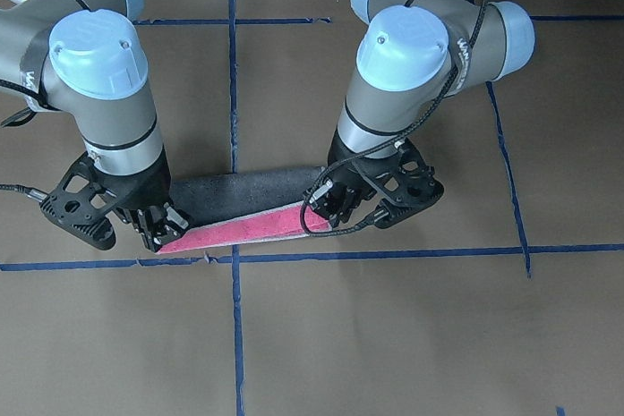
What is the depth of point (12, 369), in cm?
76.5
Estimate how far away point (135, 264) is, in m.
0.82
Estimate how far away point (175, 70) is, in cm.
95.8
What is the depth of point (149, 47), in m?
0.97
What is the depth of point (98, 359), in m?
0.78
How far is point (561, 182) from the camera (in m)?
0.90
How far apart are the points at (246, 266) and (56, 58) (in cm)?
40.9
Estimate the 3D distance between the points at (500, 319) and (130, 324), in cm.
48.4
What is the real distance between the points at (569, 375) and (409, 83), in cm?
47.5
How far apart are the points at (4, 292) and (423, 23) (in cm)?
61.7
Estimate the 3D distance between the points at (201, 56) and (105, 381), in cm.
49.7
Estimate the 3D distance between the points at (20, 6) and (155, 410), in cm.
48.4
